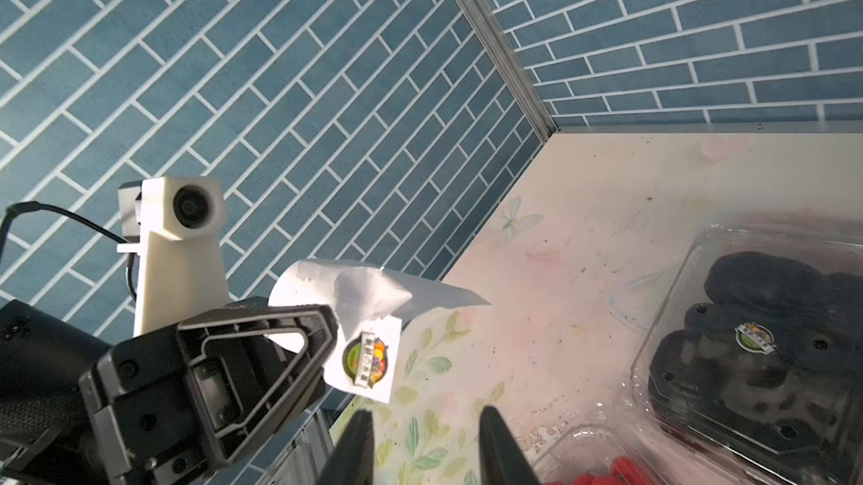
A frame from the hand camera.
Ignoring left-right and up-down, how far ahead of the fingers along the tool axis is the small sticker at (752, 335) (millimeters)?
152 mm.
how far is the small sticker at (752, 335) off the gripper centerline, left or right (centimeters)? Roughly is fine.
Right: 26 cm.
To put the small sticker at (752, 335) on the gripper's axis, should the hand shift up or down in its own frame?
Down.
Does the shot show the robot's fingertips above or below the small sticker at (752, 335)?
Below.
